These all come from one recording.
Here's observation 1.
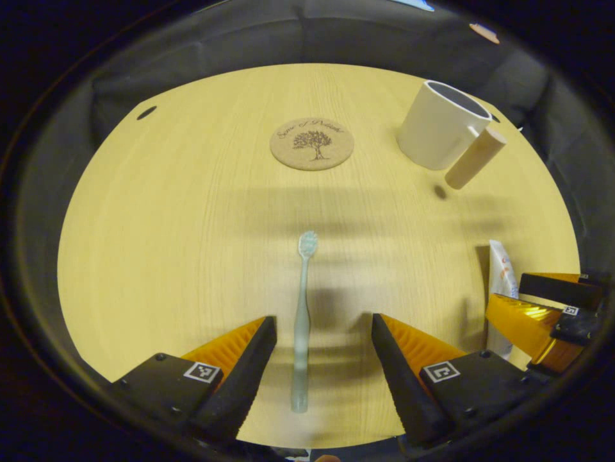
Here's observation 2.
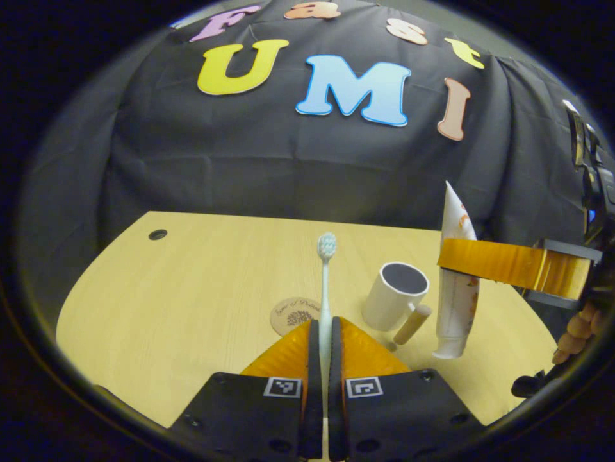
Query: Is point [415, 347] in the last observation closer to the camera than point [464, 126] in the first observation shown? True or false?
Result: false
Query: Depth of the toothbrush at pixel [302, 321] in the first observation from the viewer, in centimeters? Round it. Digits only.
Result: 15
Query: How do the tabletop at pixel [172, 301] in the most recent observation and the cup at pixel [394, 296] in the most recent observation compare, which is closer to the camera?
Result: cup
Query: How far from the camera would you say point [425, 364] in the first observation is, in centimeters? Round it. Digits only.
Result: 7
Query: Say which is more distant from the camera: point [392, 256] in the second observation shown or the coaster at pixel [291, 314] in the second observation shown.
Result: point [392, 256] in the second observation shown
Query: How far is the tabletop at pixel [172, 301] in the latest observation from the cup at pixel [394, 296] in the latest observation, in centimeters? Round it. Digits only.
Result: 37
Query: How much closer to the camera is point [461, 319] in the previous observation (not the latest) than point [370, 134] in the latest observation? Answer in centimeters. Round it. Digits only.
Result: 51
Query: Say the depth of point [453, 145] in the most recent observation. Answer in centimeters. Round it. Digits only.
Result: 60
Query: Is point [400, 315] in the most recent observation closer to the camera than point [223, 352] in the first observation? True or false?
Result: false
